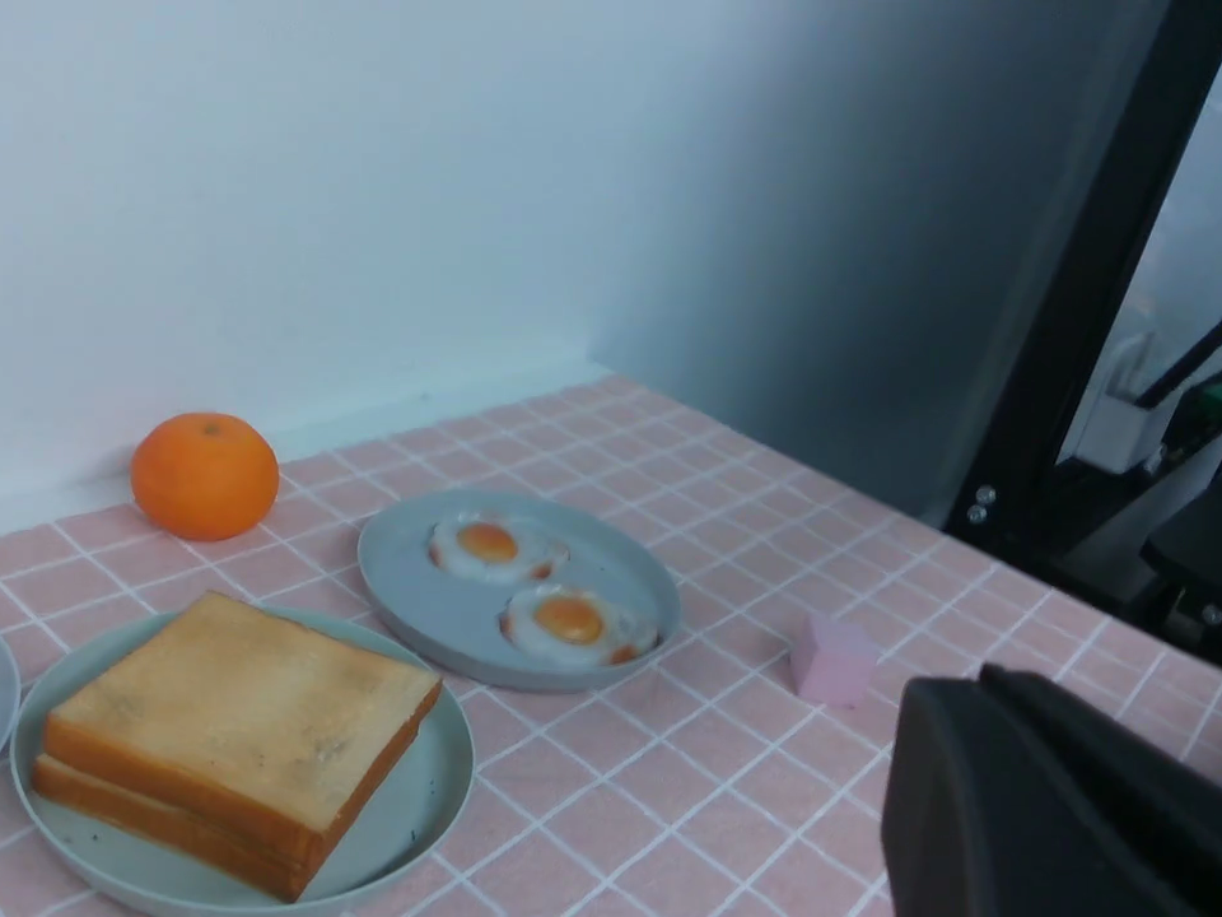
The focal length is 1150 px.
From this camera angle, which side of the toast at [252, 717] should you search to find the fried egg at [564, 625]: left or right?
right
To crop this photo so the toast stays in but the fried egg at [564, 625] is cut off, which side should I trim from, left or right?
right
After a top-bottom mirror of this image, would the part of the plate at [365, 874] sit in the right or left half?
left
